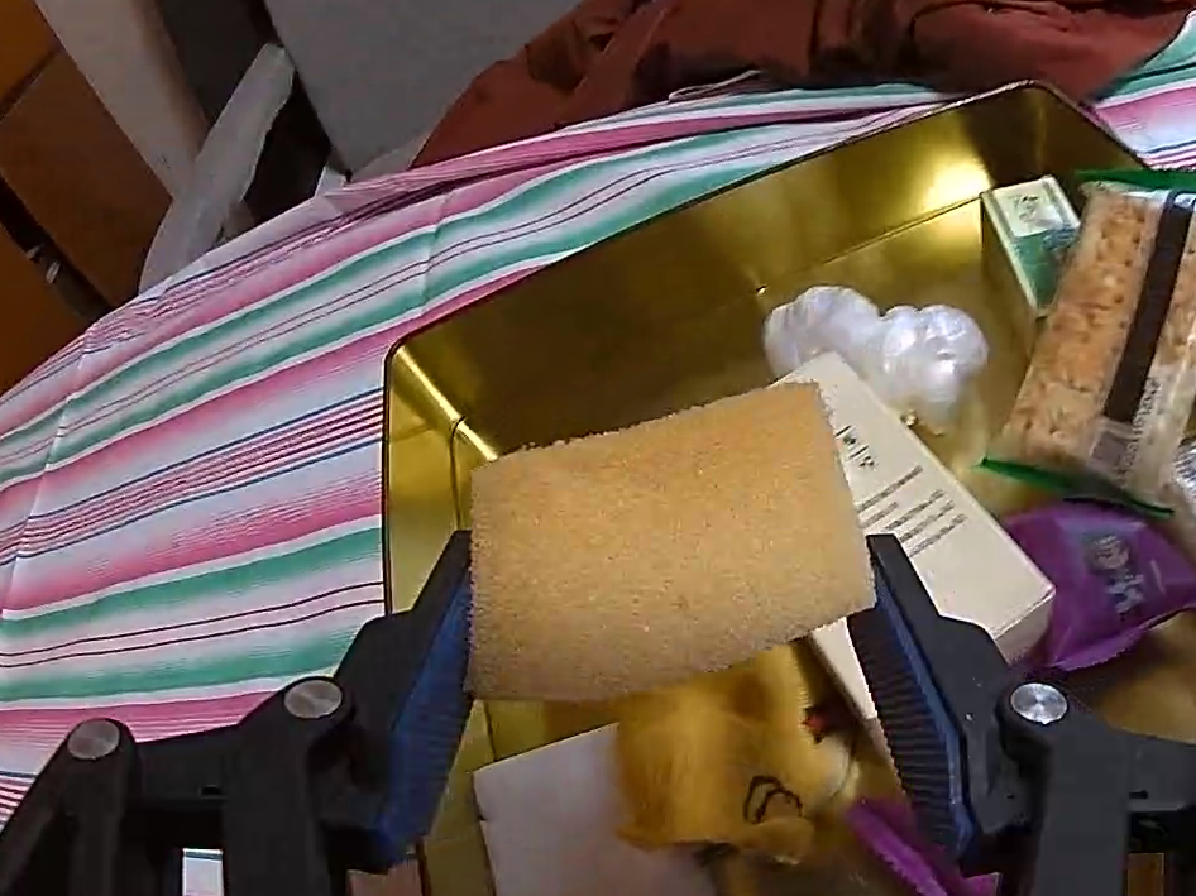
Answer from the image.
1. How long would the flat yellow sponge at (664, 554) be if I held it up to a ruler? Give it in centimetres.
Maybe 5.0 cm.
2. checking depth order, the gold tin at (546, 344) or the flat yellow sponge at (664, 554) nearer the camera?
The flat yellow sponge is nearer.
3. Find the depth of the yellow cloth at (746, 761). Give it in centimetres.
Somewhere near 14.8 cm.
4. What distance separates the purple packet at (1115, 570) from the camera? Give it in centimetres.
I'd estimate 16.3 cm.
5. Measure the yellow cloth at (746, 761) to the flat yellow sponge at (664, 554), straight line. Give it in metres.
Looks like 0.086 m.
